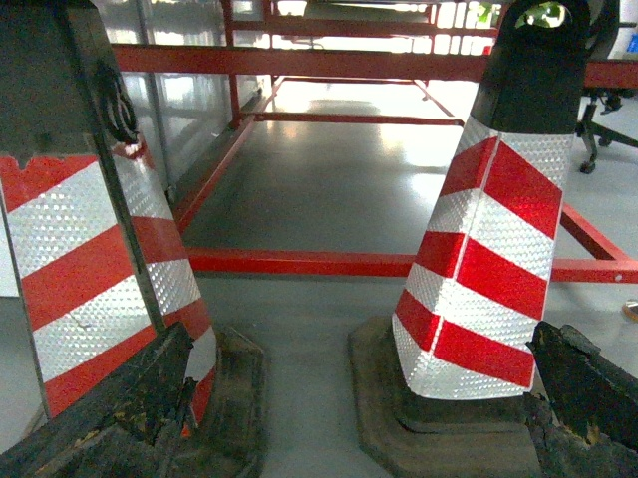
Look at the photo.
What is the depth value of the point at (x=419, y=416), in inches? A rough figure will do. 26 inches.
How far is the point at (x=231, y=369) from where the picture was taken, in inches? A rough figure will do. 28 inches.
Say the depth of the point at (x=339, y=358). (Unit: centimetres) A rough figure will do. 83 centimetres.
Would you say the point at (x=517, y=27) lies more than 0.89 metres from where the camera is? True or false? False.
